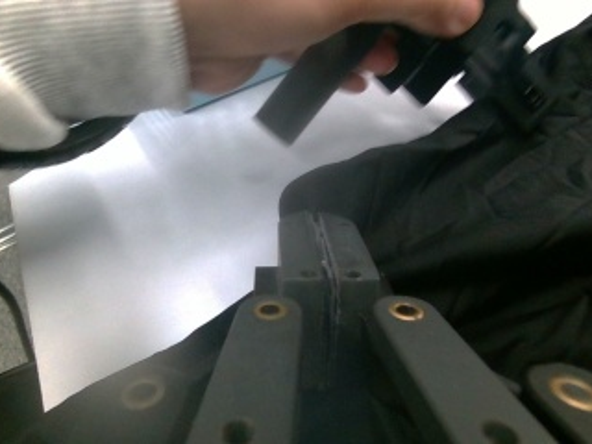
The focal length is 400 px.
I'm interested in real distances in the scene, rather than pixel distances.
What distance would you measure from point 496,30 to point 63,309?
223 millimetres

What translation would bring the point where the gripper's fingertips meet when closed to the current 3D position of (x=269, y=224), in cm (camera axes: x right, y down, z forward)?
(-1.7, -0.5, 9.0)

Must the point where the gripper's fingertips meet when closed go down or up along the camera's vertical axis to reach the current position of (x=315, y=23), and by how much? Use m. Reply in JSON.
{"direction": "up", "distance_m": 0.074}

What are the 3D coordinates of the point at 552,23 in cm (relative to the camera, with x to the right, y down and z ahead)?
(19.6, -15.2, 31.5)

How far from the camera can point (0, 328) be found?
972 millimetres

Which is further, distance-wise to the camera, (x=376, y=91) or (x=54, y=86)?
(x=376, y=91)

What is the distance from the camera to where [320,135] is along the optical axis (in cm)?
24.5

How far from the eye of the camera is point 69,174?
23.9 cm

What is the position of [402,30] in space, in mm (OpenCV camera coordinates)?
(46, -84, 177)

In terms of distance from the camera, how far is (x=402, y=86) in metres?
0.190

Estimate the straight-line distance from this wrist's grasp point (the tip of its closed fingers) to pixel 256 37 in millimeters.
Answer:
74

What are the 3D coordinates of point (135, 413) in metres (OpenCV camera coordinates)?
(-0.021, 0.025, 0.051)

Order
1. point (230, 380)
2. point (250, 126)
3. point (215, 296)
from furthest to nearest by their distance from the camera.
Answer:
1. point (250, 126)
2. point (215, 296)
3. point (230, 380)

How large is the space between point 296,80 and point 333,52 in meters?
0.021

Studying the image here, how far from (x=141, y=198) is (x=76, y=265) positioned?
49 mm

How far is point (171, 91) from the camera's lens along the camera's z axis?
0.140 m

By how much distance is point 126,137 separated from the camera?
0.847 feet

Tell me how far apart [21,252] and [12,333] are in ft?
3.222

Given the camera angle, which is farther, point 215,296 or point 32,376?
point 32,376

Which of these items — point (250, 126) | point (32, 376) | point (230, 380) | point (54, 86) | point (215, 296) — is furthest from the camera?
point (32, 376)

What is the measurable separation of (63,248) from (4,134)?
0.323 ft

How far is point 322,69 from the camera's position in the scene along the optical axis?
178 millimetres

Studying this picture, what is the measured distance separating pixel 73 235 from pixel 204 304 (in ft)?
0.290

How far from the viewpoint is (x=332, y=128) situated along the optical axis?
249 mm

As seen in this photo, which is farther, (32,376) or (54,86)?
(32,376)

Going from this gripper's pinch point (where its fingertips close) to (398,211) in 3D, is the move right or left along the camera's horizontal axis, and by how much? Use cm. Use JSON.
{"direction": "right", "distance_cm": 4.1}

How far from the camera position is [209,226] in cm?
20.5
